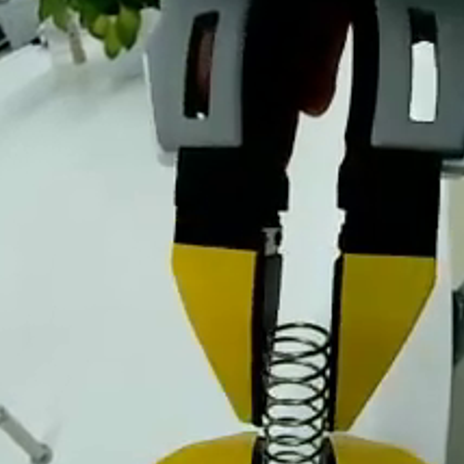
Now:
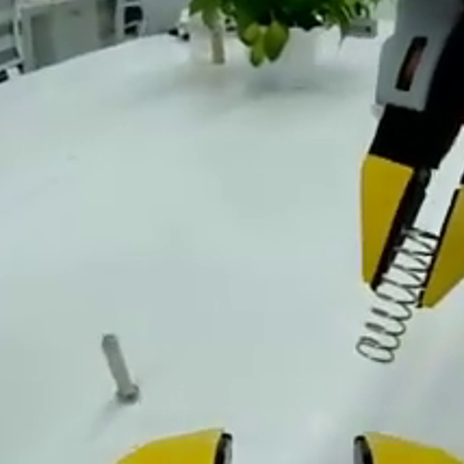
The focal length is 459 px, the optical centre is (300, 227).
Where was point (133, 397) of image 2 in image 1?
[46, 458]
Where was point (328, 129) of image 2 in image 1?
hidden
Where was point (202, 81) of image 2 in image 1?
[68, 86]
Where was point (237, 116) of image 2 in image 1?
[103, 114]
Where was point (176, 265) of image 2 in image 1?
[61, 298]
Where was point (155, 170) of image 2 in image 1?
[27, 197]
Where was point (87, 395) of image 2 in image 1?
out of view
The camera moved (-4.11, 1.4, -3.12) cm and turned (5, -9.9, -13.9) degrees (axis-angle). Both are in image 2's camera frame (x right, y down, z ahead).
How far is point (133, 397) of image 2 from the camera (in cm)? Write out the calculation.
Same point in image 1: (46, 458)
Lens distortion: too large to triangulate
Estimated depth ≈ 28.7 cm
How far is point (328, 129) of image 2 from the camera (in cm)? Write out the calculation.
Same point in image 1: hidden, so can't triangulate
Estimated depth ≈ 70.4 cm
